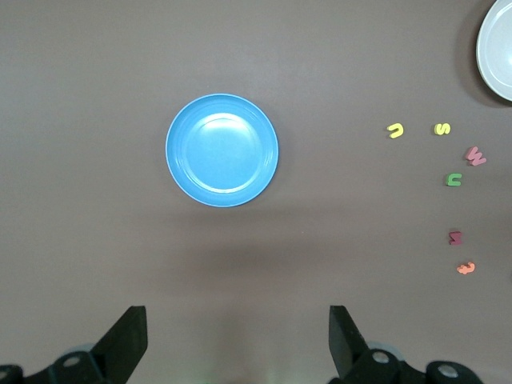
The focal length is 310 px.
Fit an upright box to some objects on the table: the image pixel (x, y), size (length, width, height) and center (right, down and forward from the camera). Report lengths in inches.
1. blue plate: [222, 150], [7.6, 7.6, 0.7], [-2.4, -2.8, 22.0] in

